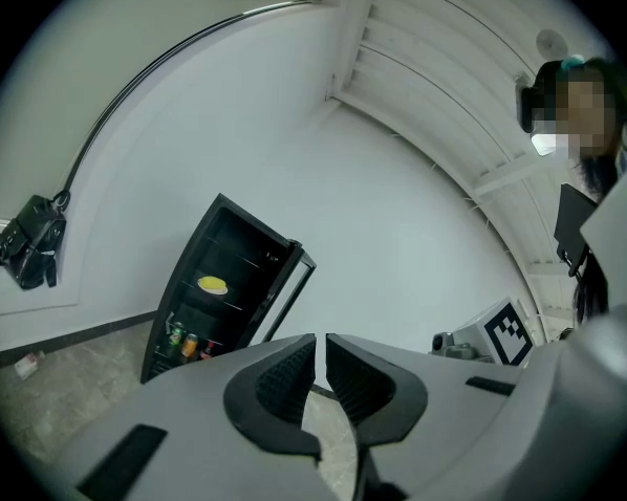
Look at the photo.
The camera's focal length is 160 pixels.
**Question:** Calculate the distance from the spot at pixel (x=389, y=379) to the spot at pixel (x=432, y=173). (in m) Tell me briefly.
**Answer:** About 2.32 metres apart.

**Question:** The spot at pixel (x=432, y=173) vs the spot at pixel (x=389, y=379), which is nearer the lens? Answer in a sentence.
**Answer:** The spot at pixel (x=389, y=379) is nearer the lens.

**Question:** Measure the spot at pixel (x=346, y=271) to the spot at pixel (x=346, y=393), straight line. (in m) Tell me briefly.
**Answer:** ~1.32 metres

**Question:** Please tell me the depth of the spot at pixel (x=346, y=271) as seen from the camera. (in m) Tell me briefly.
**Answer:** 1.37 metres.

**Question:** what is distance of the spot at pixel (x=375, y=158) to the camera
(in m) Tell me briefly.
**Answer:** Roughly 1.51 metres.

